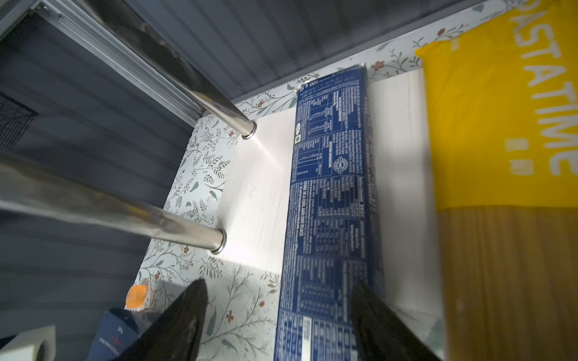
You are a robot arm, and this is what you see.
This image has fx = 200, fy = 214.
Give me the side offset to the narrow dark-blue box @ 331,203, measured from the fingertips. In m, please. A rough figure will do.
right 0.04
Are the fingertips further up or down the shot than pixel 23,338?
up
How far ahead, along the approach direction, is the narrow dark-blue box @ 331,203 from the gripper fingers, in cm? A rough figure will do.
7
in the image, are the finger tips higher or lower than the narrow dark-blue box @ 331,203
lower
